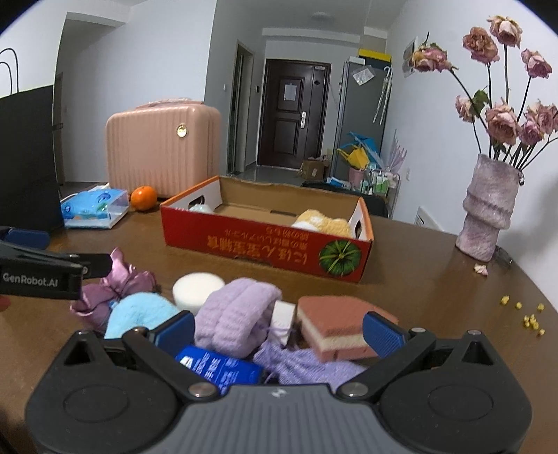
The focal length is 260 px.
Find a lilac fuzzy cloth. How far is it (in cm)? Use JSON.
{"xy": [299, 366], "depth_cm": 19.2}
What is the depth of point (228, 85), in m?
2.85
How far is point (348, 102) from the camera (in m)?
2.52
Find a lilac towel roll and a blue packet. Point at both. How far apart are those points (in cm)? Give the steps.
Lilac towel roll: pixel (233, 320), depth ≈ 21.9 cm
Blue packet: pixel (223, 371), depth ≈ 19.3 cm
Gap in the image plane ≈ 3.8 cm
Depth gap = 21.9 − 19.3 = 2.6 cm
Total distance = √(gap in the image plane² + depth gap²) = √(3.8² + 2.6²) = 4.6 cm
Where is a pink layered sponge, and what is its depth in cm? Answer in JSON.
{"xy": [330, 320], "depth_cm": 20.3}
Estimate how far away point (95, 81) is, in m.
2.30
